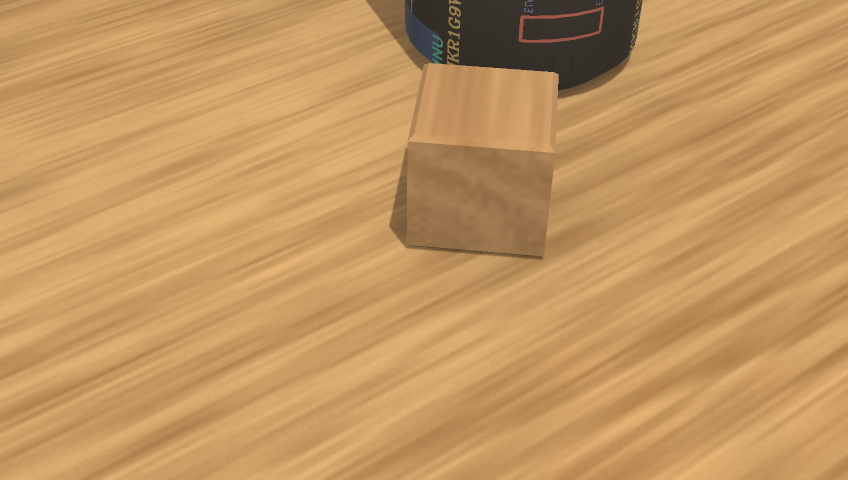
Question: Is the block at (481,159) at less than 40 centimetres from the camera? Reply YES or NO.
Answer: YES

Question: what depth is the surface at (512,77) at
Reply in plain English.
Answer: The surface at (512,77) sits about 27.9 centimetres away.

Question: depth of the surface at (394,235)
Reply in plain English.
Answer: 28.4 centimetres or so.

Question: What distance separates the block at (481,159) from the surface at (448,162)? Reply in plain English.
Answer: Looks like 0.8 centimetres.

